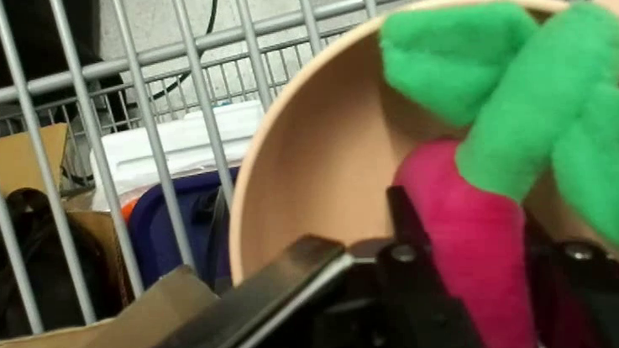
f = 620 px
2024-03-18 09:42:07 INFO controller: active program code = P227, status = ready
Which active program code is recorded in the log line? The recorded active program code is P227.
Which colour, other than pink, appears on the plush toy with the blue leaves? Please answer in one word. Green
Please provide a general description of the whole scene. A black gripper is at a pink and green plush toy, with a round peach-coloured bowl behind it. Grey metal wire bars run across the view, and beyond them are cardboard, a white object and a dark blue object.
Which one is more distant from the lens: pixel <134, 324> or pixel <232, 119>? Pixel <232, 119>
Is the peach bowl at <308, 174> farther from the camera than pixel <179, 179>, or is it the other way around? Pixel <179, 179>
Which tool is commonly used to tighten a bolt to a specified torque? A torque wrench
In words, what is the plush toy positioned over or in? The plush toy is over or partly in the round bowl.
